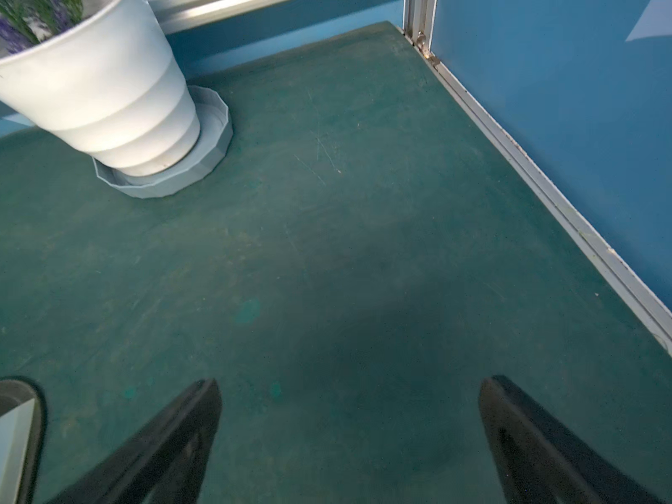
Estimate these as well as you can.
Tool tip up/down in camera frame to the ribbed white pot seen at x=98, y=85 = up
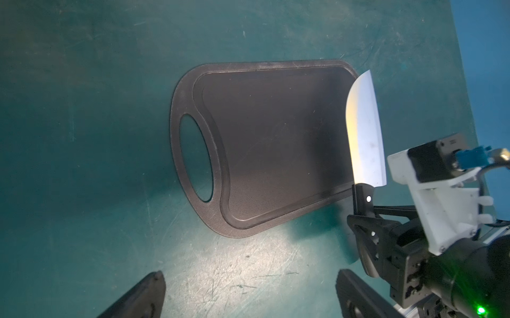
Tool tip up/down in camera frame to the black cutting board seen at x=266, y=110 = up
